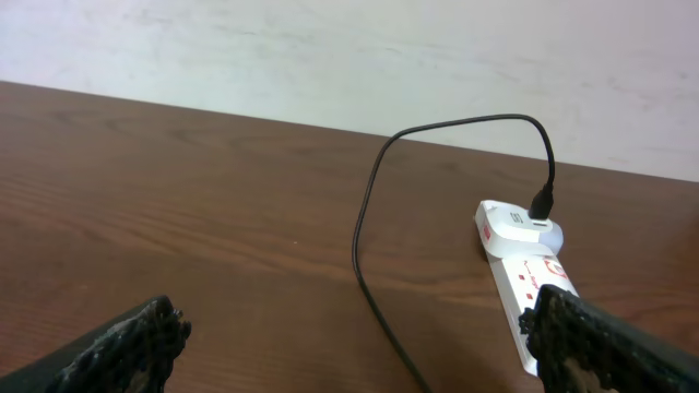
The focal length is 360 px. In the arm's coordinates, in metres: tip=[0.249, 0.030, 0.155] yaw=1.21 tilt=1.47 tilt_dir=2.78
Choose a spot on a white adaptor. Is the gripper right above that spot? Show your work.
White adaptor: pixel (510, 225)
Where the gripper would land: below the image
Offset right in the image ≈ 0.166 m
Offset up in the image ≈ 0.215 m
Image right, in the arm's axes = (cos(yaw), sin(yaw)) = (cos(1.21), sin(1.21)) = (0.353, 0.936)
Image up, in the arm's axes = (-sin(yaw), cos(yaw)) = (-0.936, 0.353)
Move = offset right × image right + offset up × image up = 0.166 × (0.353, 0.936) + 0.215 × (-0.936, 0.353) = (-0.143, 0.231) m
Goal = tip + move = (0.249, 0.030) + (-0.143, 0.231) = (0.106, 0.261) m
Length of the move = √((-0.143)² + 0.231²) = 0.272 m
Lined up (within 0.02 m)? 0.272 ≥ 0.02, so no
